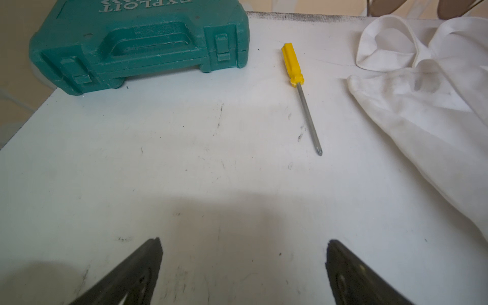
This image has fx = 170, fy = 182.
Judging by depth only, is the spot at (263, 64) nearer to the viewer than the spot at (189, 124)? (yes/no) no
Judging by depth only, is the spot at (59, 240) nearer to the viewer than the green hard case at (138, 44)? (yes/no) yes
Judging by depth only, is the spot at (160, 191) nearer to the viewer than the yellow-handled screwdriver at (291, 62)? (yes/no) yes
